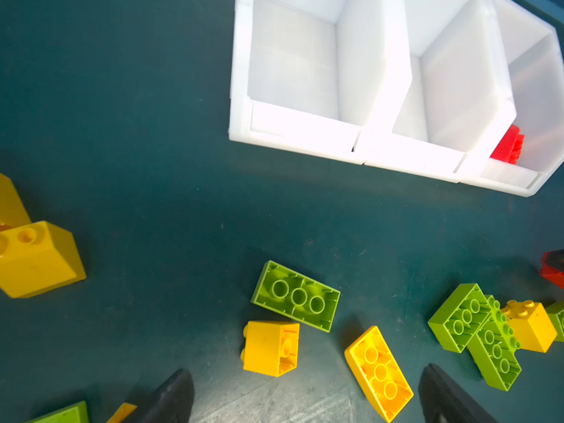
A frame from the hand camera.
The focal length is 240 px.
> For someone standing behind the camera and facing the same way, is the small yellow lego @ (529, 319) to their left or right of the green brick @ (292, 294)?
right
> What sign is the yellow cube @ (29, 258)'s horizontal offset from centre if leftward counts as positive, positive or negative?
positive
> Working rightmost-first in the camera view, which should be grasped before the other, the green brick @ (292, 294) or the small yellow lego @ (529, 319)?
the small yellow lego
